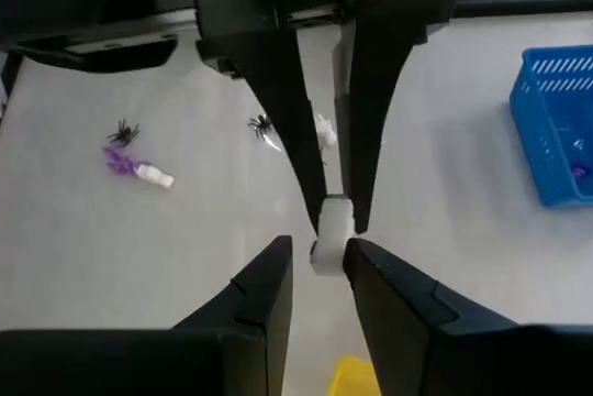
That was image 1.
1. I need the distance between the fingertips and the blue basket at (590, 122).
About 392 millimetres
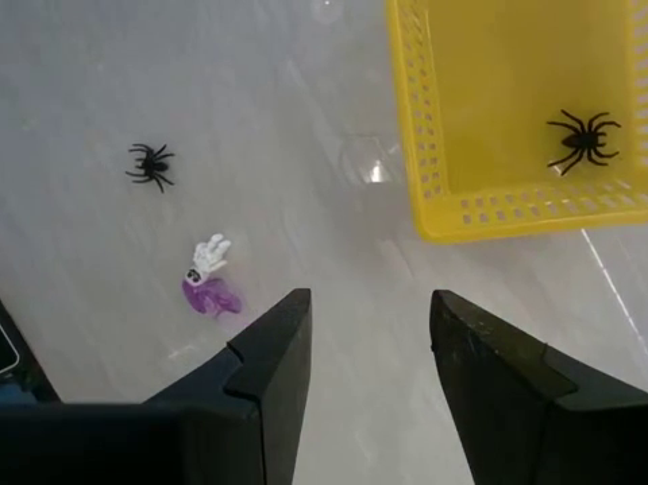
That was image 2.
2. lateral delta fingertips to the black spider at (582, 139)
Right: 103 millimetres
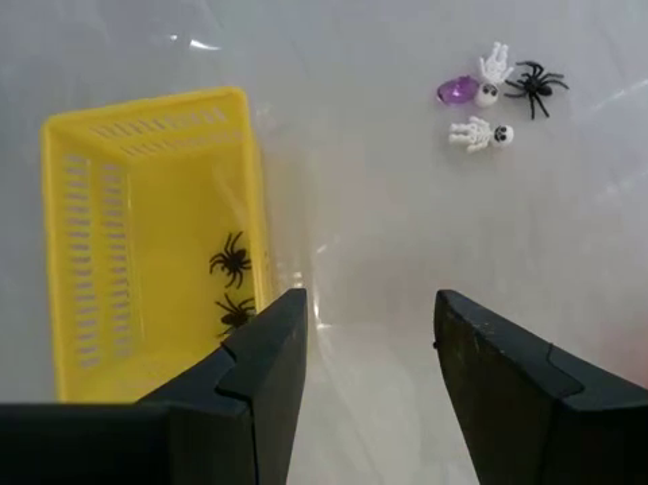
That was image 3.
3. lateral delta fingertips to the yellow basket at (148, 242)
Left: 131 millimetres
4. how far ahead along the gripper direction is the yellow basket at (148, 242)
About 161 millimetres
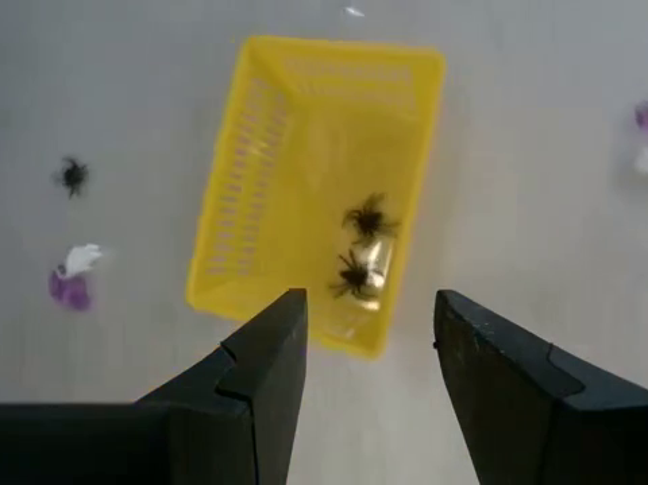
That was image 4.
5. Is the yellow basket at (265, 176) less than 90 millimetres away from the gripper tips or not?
No
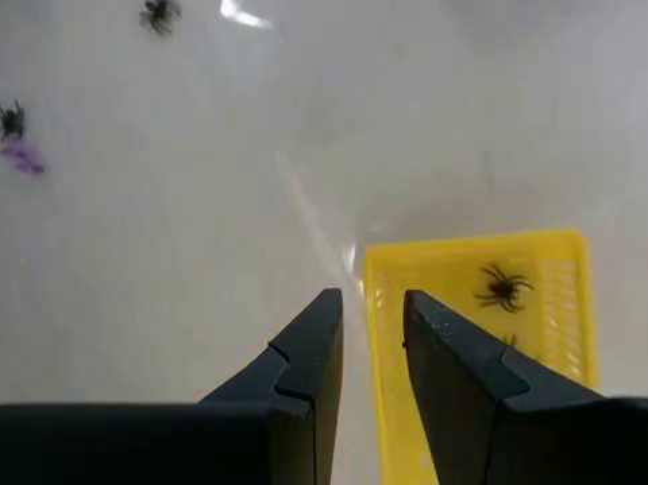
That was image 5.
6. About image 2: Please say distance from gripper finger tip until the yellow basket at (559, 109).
About 158 millimetres
